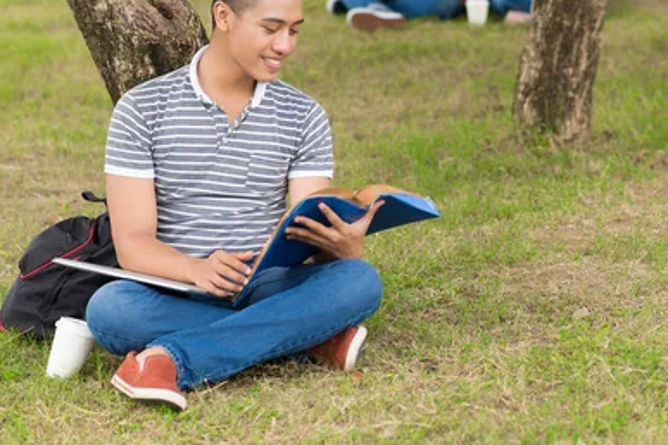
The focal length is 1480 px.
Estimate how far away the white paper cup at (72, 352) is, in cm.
385.4
